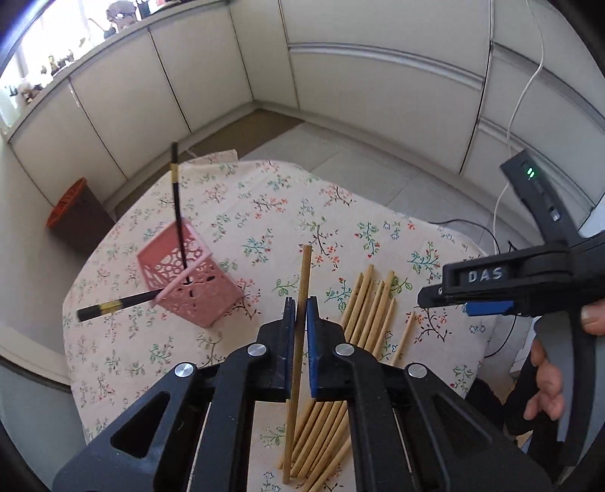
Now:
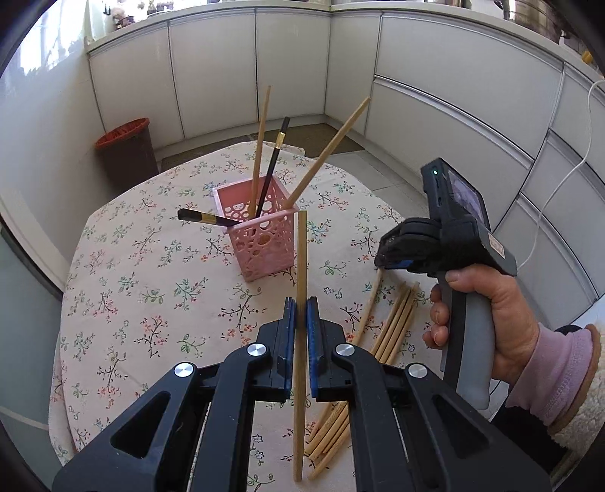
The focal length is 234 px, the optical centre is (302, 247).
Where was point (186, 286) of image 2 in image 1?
[158, 351]
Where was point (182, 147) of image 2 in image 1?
[127, 189]
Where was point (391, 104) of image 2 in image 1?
[315, 68]
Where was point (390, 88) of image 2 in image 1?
[308, 52]
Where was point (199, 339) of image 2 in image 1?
hidden
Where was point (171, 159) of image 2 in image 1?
[122, 204]
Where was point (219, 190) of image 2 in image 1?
[140, 256]
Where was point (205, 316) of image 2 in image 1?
hidden
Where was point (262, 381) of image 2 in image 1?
on the gripper
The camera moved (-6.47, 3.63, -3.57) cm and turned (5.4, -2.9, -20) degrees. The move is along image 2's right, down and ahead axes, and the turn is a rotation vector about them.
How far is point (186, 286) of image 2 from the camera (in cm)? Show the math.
Same point in image 1: (158, 351)
Lens distortion: too large to triangulate
Estimated depth ≈ 27.9 cm
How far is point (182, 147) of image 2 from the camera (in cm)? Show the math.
Same point in image 1: (127, 189)
Lens distortion: too large to triangulate
Estimated depth ≈ 103.2 cm
